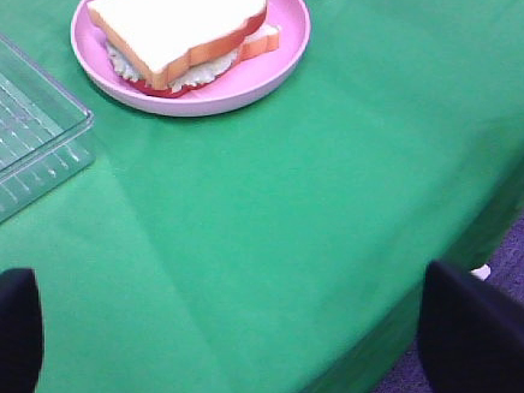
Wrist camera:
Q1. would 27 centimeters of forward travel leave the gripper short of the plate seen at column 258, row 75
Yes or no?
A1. Yes

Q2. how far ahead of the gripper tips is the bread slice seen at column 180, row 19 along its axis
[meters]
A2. Roughly 0.401 meters ahead of the tips.

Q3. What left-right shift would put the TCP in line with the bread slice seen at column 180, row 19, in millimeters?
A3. Looks like 34 millimeters left.

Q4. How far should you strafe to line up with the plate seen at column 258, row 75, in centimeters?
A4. 3.3 centimeters right or so.

